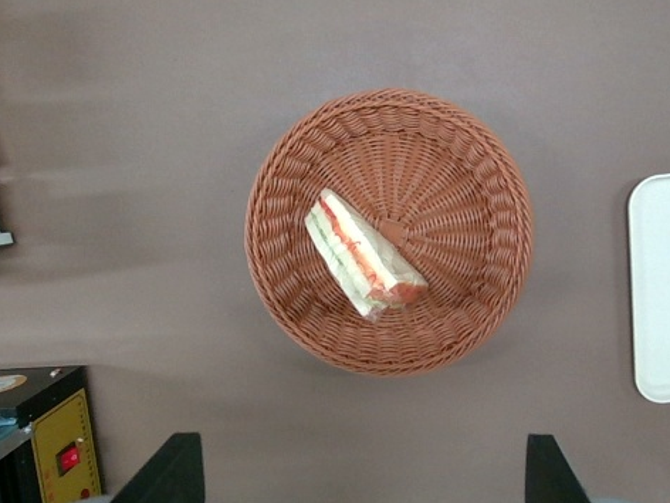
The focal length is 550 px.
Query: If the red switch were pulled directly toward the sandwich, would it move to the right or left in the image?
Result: right
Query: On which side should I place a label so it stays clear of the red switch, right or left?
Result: right
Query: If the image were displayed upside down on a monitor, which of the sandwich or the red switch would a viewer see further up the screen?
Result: the red switch
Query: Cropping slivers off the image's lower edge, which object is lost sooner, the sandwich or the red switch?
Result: the red switch
